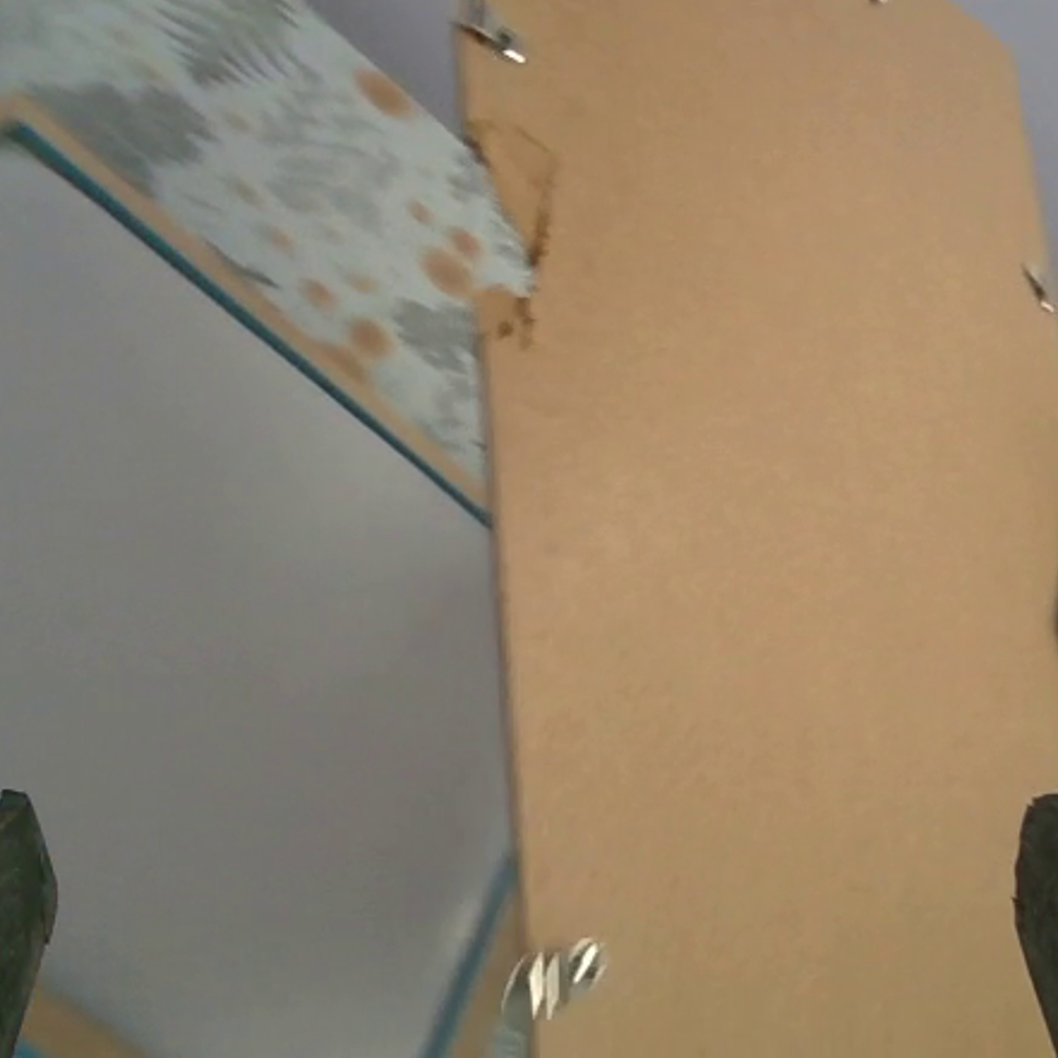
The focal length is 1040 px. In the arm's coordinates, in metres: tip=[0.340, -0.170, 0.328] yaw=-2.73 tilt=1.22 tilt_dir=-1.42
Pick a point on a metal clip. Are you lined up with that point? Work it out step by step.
Metal clip: at (476, 15)
Going straight down, the gripper lands: below the image
Error right in the image ≈ -0.002 m
Error up in the image ≈ 0.178 m
Image right, in the arm's axes = (cos(yaw), sin(yaw)) = (cos(-2.73), sin(-2.73)) = (-0.916, -0.400)
Image up, in the arm's axes = (-sin(yaw), cos(yaw)) = (0.400, -0.916)
Move = error right × image right + error up × image up = -0.002 × (-0.916, -0.400) + 0.178 × (0.400, -0.916) = (0.073, -0.162) m
Goal = tip + move = (0.340, -0.170) + (0.073, -0.162) = (0.413, -0.332) m
Distance to move = √(0.073² + (-0.162)²) = 0.178 m
Lined up (within 0.02 m)? 0.178 ≥ 0.02, so no
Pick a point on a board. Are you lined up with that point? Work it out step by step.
Board: at (788, 447)
Going straight down, the gripper lands: below the image
Error right in the image ≈ 0.108 m
Error up in the image ≈ 0.136 m
Image right, in the arm's axes = (cos(yaw), sin(yaw)) = (cos(-2.73), sin(-2.73)) = (-0.916, -0.400)
Image up, in the arm's axes = (-sin(yaw), cos(yaw)) = (0.400, -0.916)
Move = error right × image right + error up × image up = 0.108 × (-0.916, -0.400) + 0.136 × (0.400, -0.916) = (-0.045, -0.168) m
Goal = tip + move = (0.340, -0.170) + (-0.045, -0.168) = (0.295, -0.338) m
Distance to move = √((-0.045)² + (-0.168)²) = 0.174 m
Lined up (within 0.02 m)? 0.174 ≥ 0.02, so no
